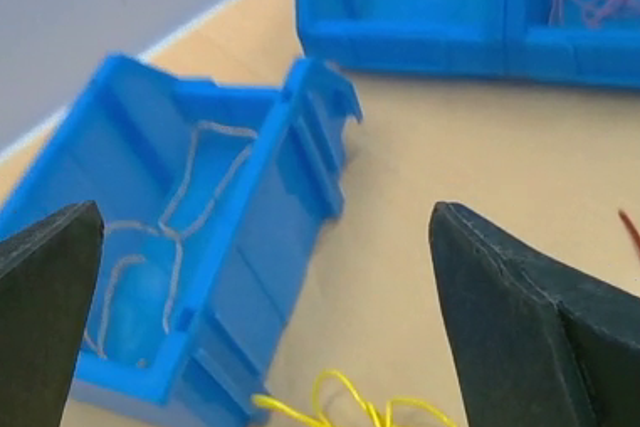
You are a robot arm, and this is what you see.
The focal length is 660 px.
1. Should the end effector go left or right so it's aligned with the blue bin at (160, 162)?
Going by the photo, left.
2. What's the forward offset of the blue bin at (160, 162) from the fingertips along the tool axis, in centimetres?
20.9 cm ahead.
